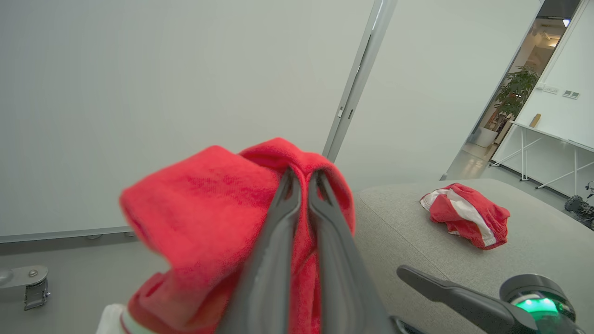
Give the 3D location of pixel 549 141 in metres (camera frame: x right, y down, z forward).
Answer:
(3.118, -0.226, 2.646)

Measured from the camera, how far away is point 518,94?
3.19 meters

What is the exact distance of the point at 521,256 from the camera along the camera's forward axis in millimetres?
460

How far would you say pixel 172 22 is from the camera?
43.0 centimetres

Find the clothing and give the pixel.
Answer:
(204, 208)

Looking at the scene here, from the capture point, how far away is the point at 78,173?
1.561 feet

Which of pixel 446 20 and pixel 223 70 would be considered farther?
pixel 446 20

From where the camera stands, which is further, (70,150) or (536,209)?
(536,209)

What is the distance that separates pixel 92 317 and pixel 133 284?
97mm

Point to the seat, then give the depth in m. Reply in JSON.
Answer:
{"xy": [417, 260], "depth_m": 0.436}

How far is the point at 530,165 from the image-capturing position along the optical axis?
2.81 m

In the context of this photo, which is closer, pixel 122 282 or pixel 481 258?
pixel 481 258

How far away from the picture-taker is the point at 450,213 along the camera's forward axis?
1.510ft

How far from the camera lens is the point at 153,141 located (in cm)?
52.1

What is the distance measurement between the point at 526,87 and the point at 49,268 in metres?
4.79

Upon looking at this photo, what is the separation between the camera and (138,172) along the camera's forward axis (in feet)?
1.76

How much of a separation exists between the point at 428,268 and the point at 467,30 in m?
0.93

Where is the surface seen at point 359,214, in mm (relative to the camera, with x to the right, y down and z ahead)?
(151, 134, 552)

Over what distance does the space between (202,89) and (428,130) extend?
999 millimetres
